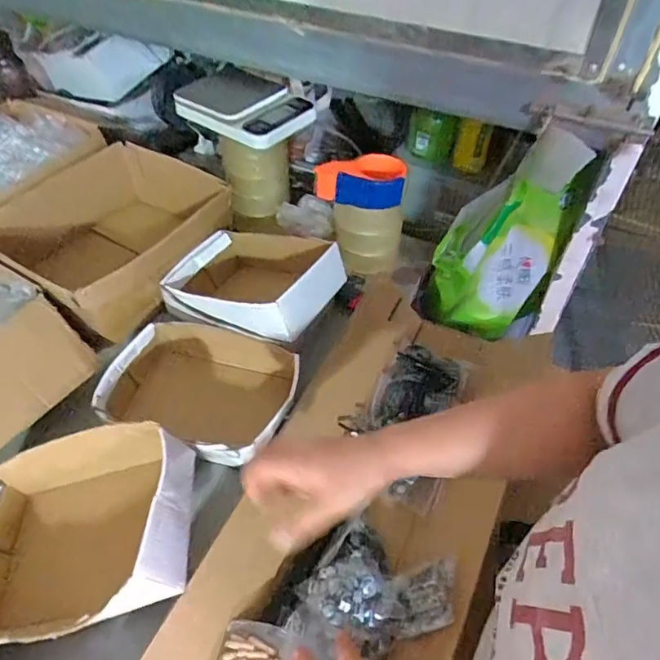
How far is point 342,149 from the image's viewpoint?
1.186 metres

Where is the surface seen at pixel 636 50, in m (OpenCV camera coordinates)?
(0.349, -0.318, 0.580)

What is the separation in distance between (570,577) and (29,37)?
5.314 ft

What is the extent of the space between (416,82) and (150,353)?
543mm

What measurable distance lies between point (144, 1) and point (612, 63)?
0.807 metres

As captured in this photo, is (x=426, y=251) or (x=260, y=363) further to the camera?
(x=426, y=251)

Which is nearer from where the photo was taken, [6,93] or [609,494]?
[609,494]

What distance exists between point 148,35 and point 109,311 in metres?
0.624

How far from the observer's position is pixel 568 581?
30.3 centimetres

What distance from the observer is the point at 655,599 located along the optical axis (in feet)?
0.825

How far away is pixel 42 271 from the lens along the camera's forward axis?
2.858 feet

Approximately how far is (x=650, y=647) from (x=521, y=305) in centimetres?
70.1

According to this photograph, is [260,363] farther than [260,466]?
Yes

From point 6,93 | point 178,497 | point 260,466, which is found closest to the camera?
point 260,466

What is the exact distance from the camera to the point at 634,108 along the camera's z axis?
63.6cm

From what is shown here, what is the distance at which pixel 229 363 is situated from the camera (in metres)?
0.748

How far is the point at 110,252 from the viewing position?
0.900 metres

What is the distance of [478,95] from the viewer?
2.311 feet

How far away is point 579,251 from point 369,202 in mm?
337

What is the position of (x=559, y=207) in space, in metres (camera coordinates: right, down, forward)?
(0.341, -0.182, 0.758)

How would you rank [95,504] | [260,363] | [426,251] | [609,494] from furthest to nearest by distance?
1. [426,251]
2. [260,363]
3. [95,504]
4. [609,494]

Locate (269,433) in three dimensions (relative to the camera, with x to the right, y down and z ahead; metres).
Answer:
(-0.074, 0.125, 0.618)

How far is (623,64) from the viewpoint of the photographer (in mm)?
600
